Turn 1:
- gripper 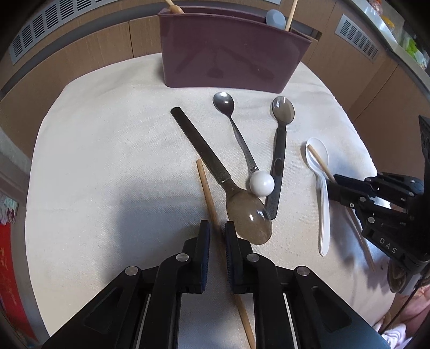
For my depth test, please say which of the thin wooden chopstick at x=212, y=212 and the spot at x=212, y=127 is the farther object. The spot at x=212, y=127.
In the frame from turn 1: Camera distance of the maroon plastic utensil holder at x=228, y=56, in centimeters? 15.2 cm.
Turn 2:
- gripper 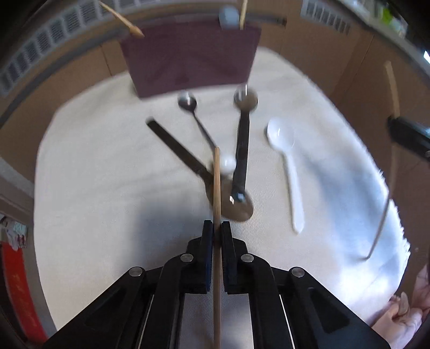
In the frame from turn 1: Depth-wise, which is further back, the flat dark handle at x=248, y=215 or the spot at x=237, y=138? The spot at x=237, y=138.
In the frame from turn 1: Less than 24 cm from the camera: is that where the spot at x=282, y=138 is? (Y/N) Y.
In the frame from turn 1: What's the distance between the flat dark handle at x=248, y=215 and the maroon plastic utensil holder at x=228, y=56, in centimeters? 17.5 cm.
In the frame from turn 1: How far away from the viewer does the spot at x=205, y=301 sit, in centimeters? 10.4 cm.
